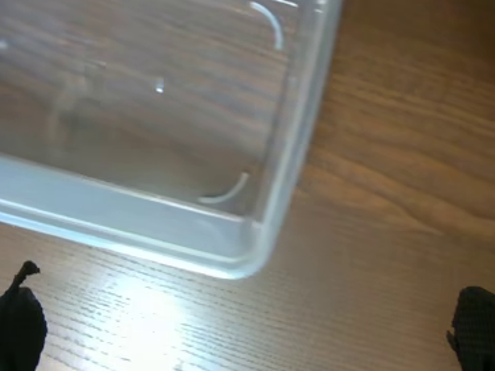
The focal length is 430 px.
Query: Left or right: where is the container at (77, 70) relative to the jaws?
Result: left
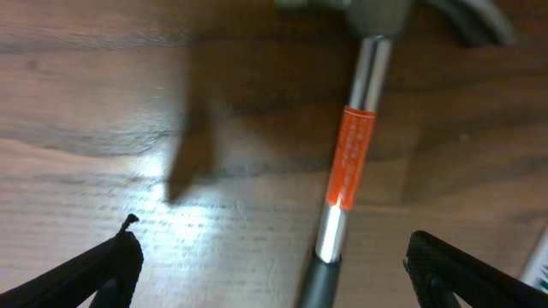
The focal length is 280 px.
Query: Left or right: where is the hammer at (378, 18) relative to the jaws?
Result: right
